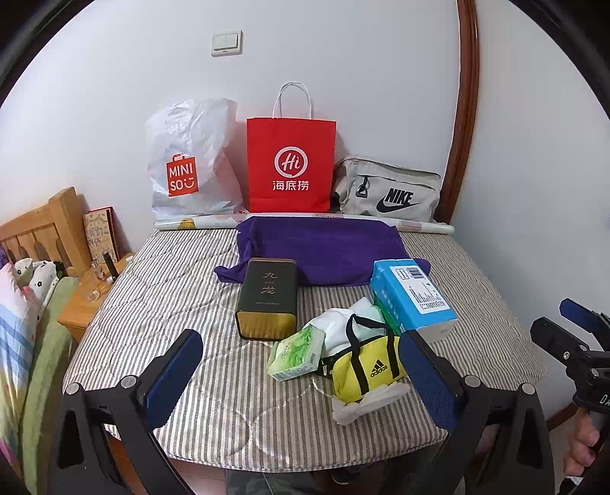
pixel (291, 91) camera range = 21.0 in
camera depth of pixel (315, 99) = 22.0 in
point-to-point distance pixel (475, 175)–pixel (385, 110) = 15.3 in
